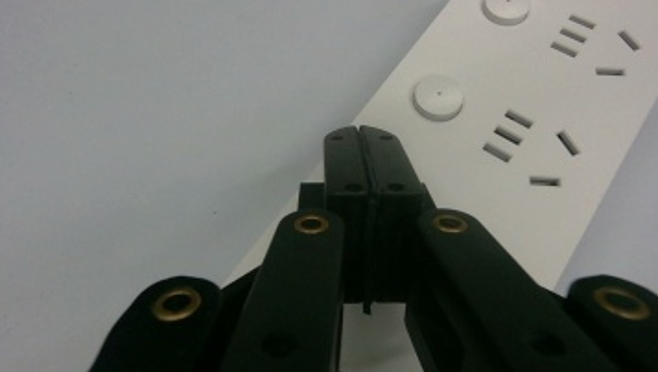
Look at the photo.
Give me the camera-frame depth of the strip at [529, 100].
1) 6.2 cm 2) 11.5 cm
2

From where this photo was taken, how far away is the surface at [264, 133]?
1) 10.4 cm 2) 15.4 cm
2

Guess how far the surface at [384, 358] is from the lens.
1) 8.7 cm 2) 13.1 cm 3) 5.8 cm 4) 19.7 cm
1

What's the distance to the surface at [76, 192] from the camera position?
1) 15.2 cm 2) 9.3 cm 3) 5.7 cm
1

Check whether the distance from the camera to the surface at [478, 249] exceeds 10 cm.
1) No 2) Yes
1

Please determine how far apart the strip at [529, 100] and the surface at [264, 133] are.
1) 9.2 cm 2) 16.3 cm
1

